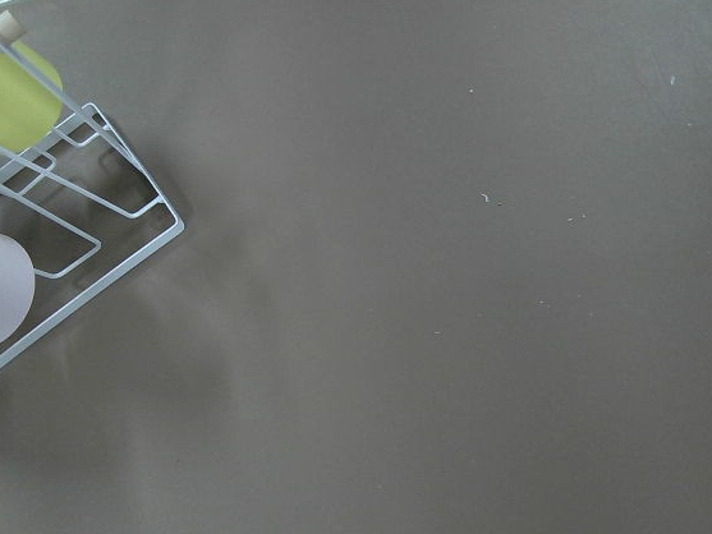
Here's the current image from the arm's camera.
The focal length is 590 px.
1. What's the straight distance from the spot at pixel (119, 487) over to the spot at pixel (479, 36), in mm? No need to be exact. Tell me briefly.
The distance from the spot at pixel (119, 487) to the spot at pixel (479, 36) is 427mm.
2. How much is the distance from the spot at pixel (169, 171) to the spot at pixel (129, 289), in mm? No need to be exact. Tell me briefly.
The distance of the spot at pixel (169, 171) from the spot at pixel (129, 289) is about 96mm.
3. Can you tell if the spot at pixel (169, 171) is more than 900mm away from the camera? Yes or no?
no
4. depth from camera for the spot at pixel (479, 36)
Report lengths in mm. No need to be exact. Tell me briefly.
The estimated depth of the spot at pixel (479, 36) from the camera is 467mm.
